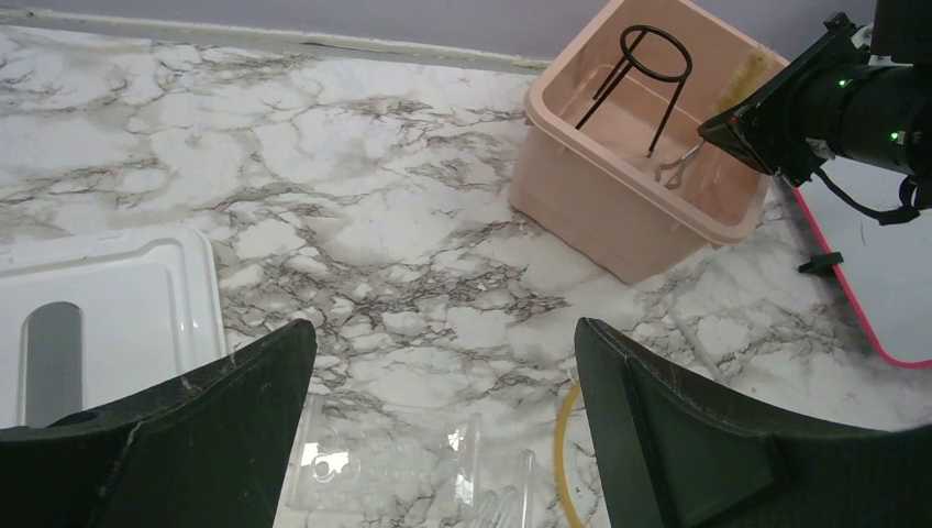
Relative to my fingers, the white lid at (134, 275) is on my left.
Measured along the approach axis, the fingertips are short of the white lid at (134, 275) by 160 mm.
